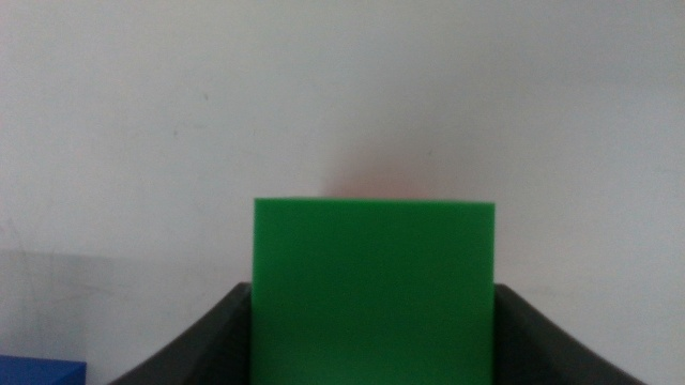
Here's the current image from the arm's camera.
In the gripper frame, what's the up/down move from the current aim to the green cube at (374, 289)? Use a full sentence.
In the wrist camera image, the vertical offset of the green cube at (374, 289) from the gripper's pointing line is 14 mm up.
